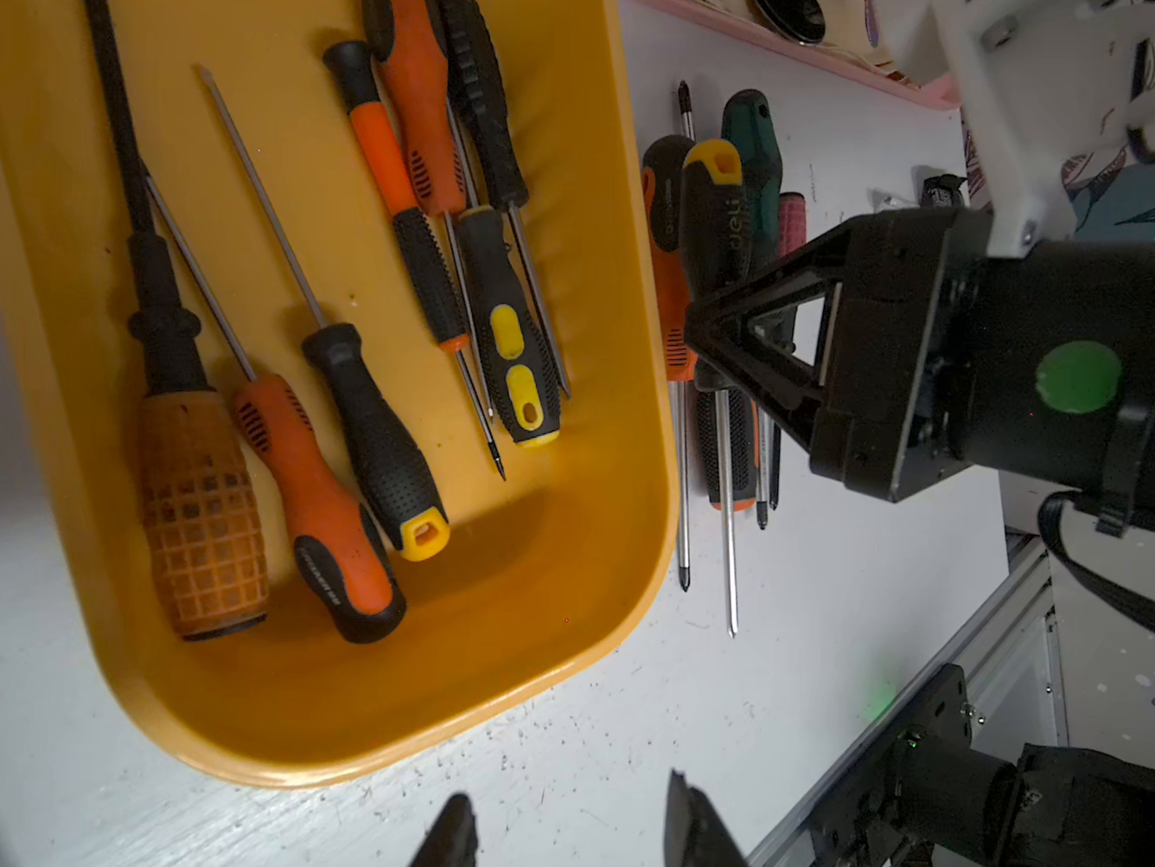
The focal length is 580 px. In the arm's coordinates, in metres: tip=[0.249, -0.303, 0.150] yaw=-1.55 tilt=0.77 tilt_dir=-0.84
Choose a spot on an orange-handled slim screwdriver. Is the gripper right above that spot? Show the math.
Orange-handled slim screwdriver: at (331, 533)
Where the gripper would land: (372, 662)
Error right in the picture ≈ -0.011 m
Error up in the picture ≈ 0.038 m
Picture right, in the arm's axes = (cos(yaw), sin(yaw)) = (cos(-1.55), sin(-1.55)) = (0.021, -1.000)
Picture up, in the arm's axes = (-sin(yaw), cos(yaw)) = (1.000, 0.021)
Move = error right × picture right + error up × picture up = -0.011 × (0.021, -1.000) + 0.038 × (1.000, 0.021) = (0.038, 0.012) m
New position = tip + move = (0.249, -0.303) + (0.038, 0.012) = (0.287, -0.291) m
Length of the move = √(0.038² + 0.012²) = 0.040 m
Lined up (within 0.02 m)? 0.040 ≥ 0.02, so no
